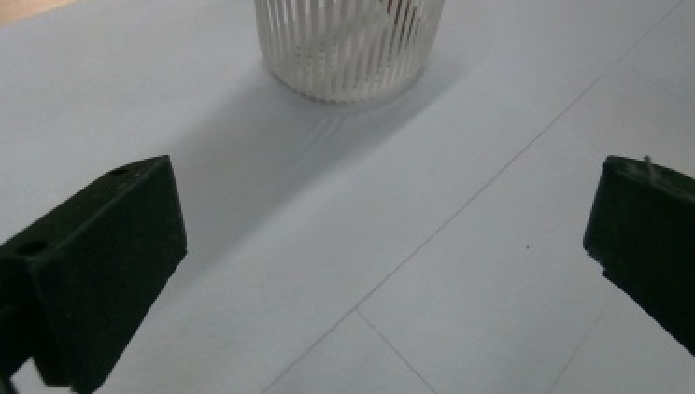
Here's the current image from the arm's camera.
- Can you tell me which is farther away, the spot at (51, 389) or the spot at (548, 159)?
- the spot at (548, 159)
- State how much farther from the camera the spot at (241, 21) is than the spot at (380, 238). No need to be exact. Don't use digits.
- nine centimetres
- At what distance from the camera does the spot at (346, 10) appear? No need to be exact. Don't use digits.
- twenty centimetres
